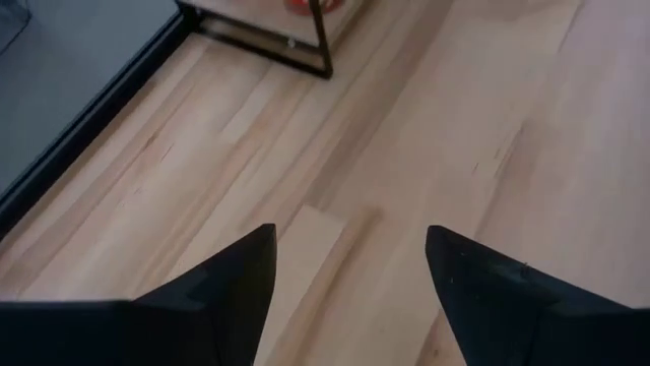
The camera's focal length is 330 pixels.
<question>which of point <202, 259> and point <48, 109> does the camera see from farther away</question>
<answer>point <48, 109></answer>
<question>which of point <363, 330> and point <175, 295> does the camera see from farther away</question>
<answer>point <363, 330></answer>
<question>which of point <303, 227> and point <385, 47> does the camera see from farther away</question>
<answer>point <385, 47></answer>
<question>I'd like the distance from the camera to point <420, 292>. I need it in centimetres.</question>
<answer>24.9 centimeters</answer>
